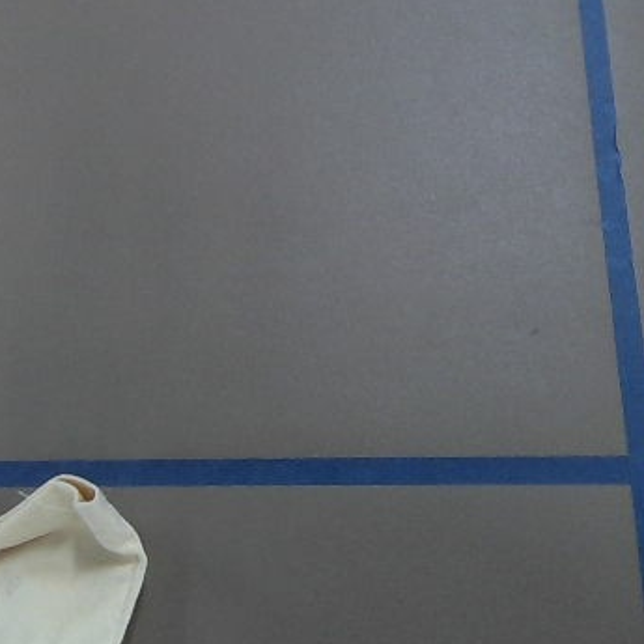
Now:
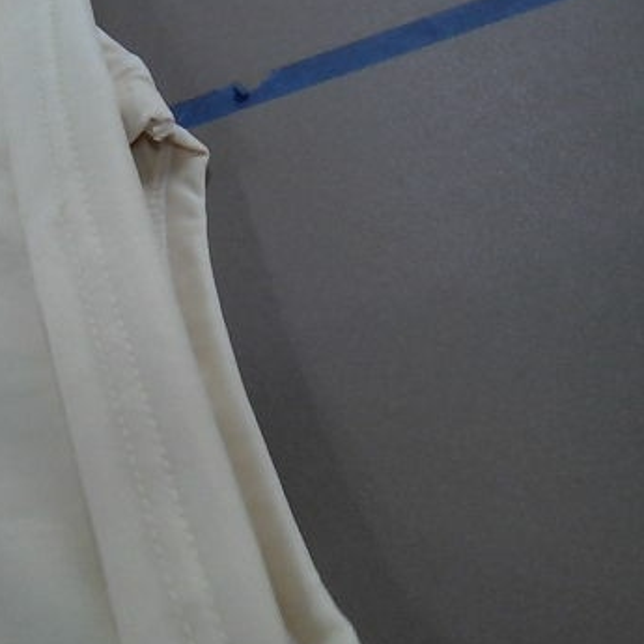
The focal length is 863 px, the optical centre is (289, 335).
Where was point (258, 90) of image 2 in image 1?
out of view
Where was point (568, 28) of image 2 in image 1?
[153, 512]
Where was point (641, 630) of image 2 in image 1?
out of view
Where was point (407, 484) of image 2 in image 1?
out of view
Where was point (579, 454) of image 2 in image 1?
out of view
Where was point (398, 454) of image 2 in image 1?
out of view
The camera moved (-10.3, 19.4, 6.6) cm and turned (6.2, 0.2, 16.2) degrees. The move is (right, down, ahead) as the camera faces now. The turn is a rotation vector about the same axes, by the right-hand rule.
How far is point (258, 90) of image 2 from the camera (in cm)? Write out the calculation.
Same point in image 1: out of view, so can't triangulate
Estimated depth ~ 25.3 cm
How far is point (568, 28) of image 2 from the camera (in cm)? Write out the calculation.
Same point in image 1: (153, 512)
Lens distortion: small
Without the rotation = (153, 512) rotated by (-6.2, -0.2, -16.2) degrees = (216, 644)
Parallax in y = 644 - 28 = 616 px
Pixels from centre = 644 - 335 = 309 px
Depth = (focal length * move down - pixels from centre * move ahead) / parallax = (863 * 19.4 - 309 * 6.6) / 616 = (16742.2 - 2039.4) / 616 = 14702.8 / 616 = 23.9 cm
